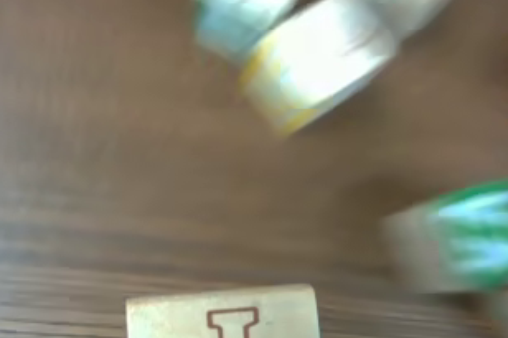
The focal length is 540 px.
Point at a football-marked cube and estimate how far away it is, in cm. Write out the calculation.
Pixel: (470, 243)
Edges: (455, 192), (484, 290)
Size in pixels = √((484 - 455)² + (290 - 192)²) = 102 px
Physical size ≈ 3.3 cm
Distance from the camera = focal length × physical size / size in pixels = 540 × 3.3 / 102 = 17.5 cm
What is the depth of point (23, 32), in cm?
20.2
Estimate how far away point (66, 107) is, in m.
0.198
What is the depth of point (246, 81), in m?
0.208
